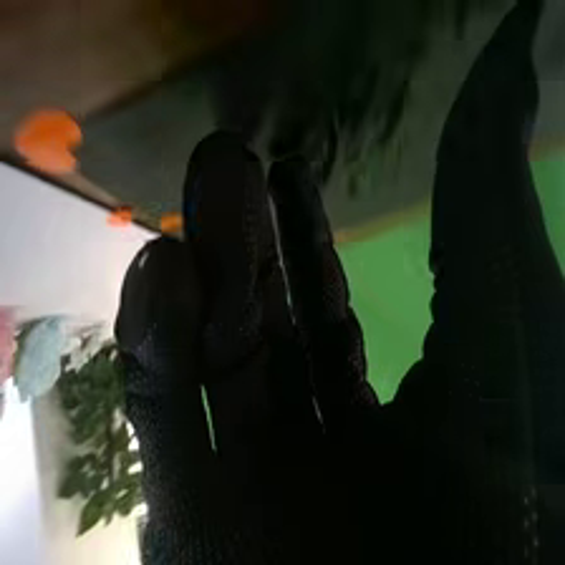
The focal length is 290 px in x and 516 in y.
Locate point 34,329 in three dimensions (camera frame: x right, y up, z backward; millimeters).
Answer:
(-222, -24, -250)

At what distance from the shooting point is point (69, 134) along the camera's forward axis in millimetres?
95

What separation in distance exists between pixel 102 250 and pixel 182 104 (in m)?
0.115

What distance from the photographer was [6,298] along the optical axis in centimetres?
18.7

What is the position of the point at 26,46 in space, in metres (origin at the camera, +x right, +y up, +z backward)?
(-0.062, 0.032, -0.068)

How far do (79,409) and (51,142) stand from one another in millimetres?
3192

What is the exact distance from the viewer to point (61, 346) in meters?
0.268

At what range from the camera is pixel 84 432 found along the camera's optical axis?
2.625 meters

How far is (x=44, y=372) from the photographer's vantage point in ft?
0.843

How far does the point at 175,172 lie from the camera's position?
136 millimetres

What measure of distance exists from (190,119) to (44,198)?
6.7 cm

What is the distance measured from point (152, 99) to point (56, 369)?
0.258m

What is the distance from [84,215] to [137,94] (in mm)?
72

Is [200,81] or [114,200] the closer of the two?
[200,81]

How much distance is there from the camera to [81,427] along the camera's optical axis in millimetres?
2621

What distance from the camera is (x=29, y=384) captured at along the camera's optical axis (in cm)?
25.1

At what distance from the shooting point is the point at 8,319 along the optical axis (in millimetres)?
206

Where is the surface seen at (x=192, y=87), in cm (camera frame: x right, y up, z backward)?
(-3.1, 3.7, -9.6)

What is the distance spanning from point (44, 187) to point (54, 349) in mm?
197
